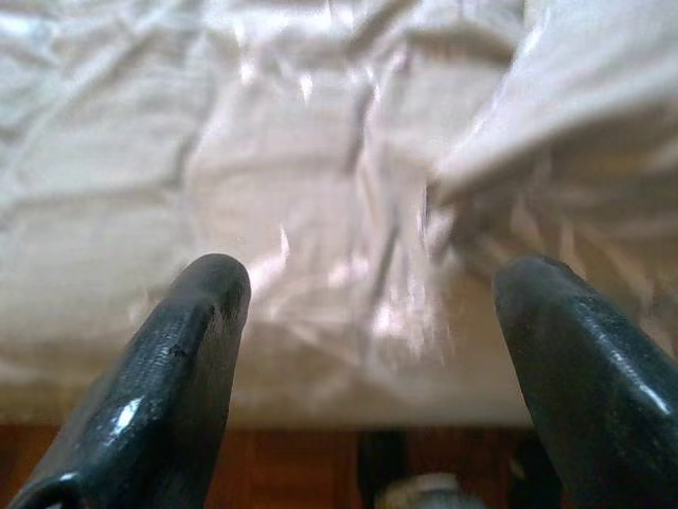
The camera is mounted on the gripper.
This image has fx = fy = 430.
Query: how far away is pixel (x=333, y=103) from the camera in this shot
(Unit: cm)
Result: approximately 33.1 cm
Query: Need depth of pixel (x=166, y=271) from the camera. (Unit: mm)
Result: approximately 295 mm
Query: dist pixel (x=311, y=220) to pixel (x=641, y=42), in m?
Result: approximately 0.206 m
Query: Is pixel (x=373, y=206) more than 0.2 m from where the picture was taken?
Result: yes
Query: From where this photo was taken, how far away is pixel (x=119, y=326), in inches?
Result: approximately 11.3 in
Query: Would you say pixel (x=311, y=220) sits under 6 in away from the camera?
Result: no
